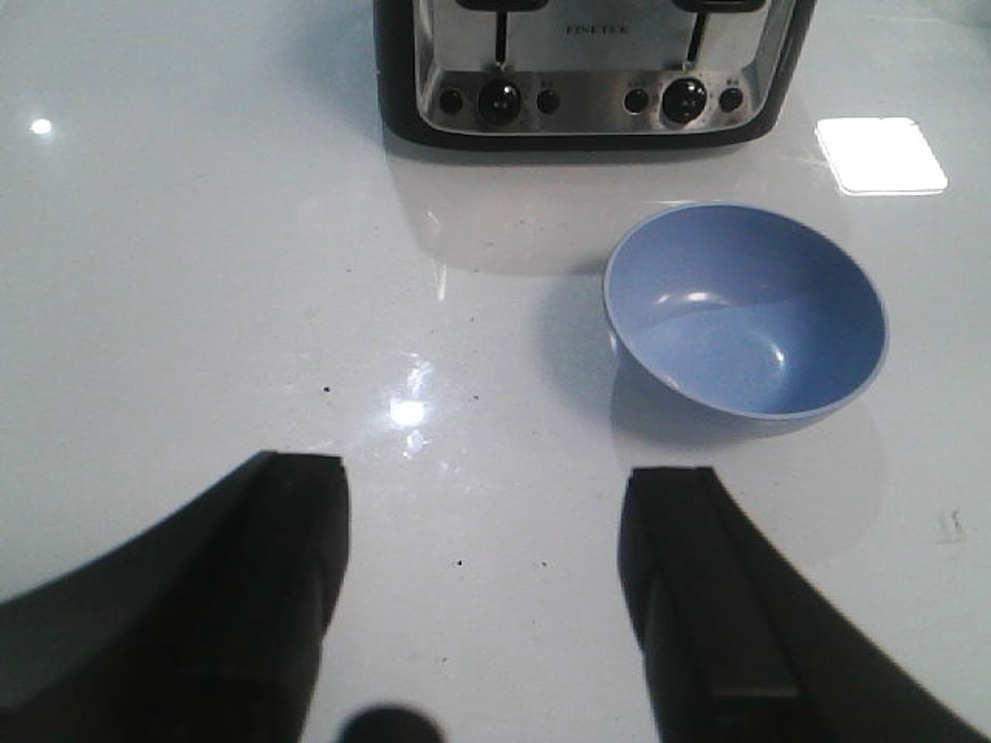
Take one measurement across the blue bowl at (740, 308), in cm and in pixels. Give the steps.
Real size ≈ 13.5 cm
Opposite edges: (633, 227), (857, 395)
Apparent size = √((857 - 633)² + (395 - 227)²) = 280 px
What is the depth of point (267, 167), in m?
0.500
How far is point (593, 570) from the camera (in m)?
0.343
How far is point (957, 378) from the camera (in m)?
0.411
